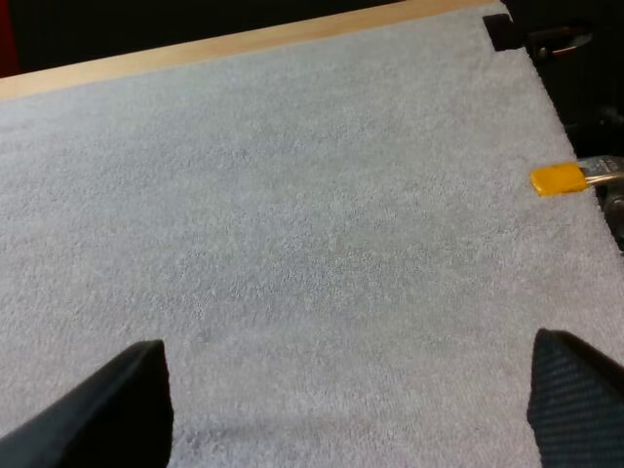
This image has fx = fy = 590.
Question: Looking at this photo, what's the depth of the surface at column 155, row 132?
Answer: 23.2 inches

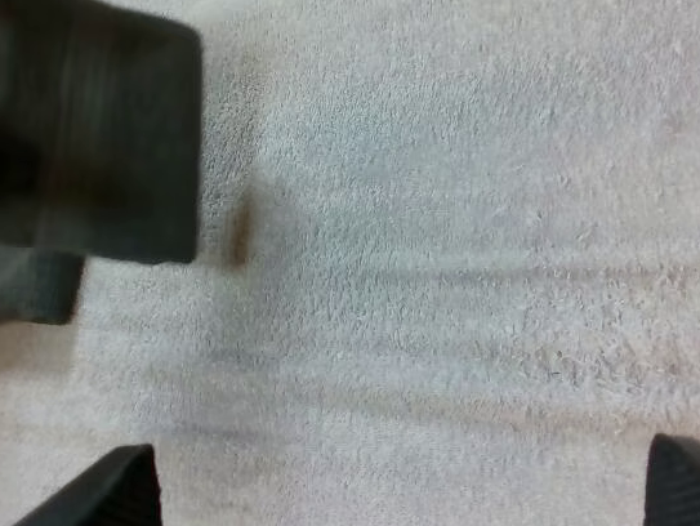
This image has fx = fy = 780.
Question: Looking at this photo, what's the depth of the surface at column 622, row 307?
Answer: 13.7 inches

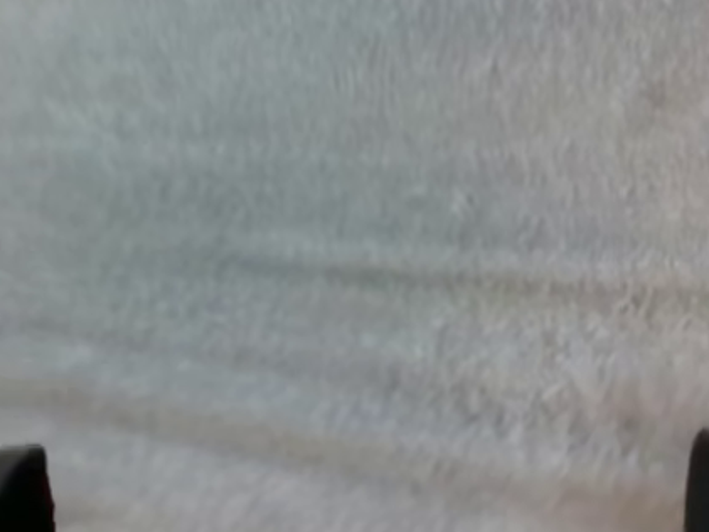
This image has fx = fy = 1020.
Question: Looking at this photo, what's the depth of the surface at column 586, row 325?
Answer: 13.7 inches

